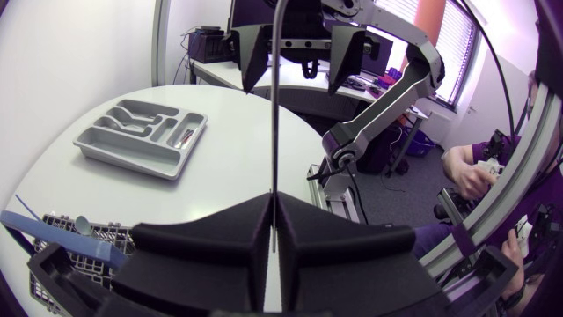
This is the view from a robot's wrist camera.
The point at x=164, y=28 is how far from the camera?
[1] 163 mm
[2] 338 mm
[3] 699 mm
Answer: [3] 699 mm
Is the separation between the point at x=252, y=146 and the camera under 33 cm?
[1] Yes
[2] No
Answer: [2] No
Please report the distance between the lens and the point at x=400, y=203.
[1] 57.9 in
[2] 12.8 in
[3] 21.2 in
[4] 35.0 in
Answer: [1] 57.9 in
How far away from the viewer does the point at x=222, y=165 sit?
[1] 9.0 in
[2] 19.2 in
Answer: [2] 19.2 in
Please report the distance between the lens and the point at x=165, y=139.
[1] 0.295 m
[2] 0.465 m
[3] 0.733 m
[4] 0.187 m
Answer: [2] 0.465 m
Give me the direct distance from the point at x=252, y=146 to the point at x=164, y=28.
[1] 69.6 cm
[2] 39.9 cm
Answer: [1] 69.6 cm
